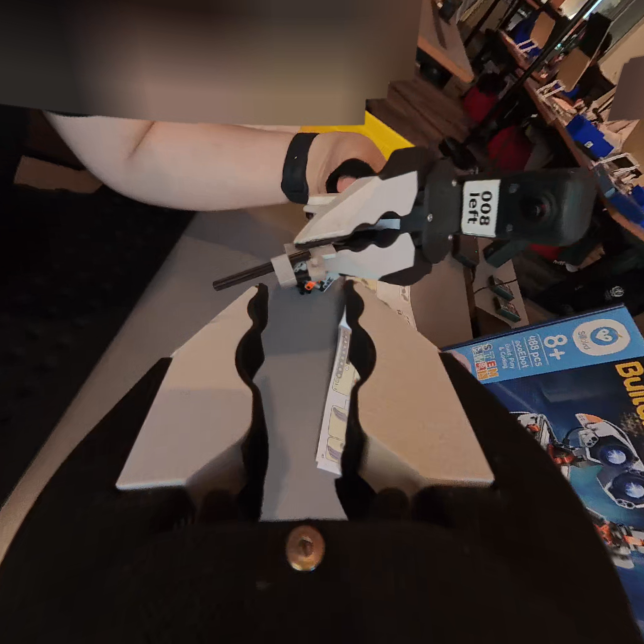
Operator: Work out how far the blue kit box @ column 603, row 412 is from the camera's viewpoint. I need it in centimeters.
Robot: ~32.8 cm
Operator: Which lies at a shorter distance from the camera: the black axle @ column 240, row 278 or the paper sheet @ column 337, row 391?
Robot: The black axle
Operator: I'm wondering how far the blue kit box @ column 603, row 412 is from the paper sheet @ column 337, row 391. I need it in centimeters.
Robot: ~25.9 cm
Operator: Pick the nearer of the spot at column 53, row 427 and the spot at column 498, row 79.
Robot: The spot at column 53, row 427
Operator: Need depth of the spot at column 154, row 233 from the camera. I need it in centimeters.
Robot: ~36.8 cm
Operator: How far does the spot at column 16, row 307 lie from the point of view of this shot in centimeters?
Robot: ~27.0 cm
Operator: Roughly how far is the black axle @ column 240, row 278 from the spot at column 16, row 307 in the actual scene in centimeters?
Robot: ~23.8 cm
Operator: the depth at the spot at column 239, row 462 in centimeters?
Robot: ~7.0 cm
